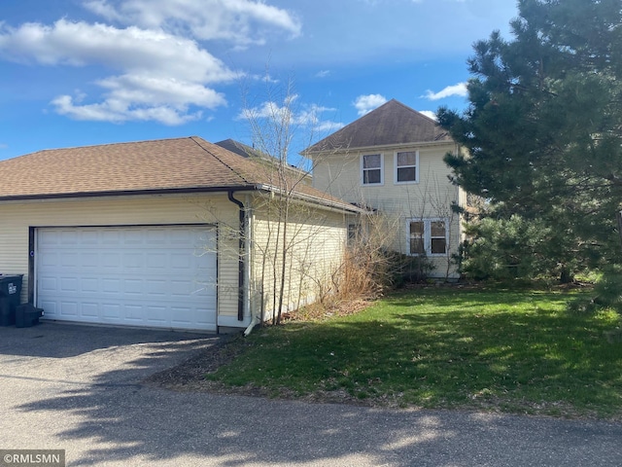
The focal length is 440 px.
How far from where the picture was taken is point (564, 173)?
6.70 m

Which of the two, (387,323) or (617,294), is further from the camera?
(387,323)

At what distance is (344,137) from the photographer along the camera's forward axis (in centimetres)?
1844

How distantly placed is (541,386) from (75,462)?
16.6ft

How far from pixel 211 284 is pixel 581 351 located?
6.52 m

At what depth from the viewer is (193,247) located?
9.12 m

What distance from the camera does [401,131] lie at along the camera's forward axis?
17.4 meters

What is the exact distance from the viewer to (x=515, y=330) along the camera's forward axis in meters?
8.25

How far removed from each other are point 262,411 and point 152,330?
5268 mm

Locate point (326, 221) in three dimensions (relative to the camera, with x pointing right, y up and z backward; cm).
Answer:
(42, 34, -1240)

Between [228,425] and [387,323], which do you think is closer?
[228,425]

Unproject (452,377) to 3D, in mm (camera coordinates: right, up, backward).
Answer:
(1845, -1870, -5805)

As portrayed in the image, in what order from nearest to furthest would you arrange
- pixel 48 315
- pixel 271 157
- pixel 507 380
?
pixel 507 380 < pixel 271 157 < pixel 48 315

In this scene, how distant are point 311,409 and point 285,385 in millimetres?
828

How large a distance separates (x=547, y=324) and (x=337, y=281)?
16.4 ft

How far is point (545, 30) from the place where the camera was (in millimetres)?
6426

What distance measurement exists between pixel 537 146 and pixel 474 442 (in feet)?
13.9

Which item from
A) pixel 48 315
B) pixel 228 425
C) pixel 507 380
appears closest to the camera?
pixel 228 425

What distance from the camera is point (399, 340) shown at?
7.77 meters

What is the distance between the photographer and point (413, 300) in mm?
12508

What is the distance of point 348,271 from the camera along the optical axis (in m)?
11.8

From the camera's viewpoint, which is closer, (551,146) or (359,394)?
(359,394)

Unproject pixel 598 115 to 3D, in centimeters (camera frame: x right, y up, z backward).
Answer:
(340, 140, -526)
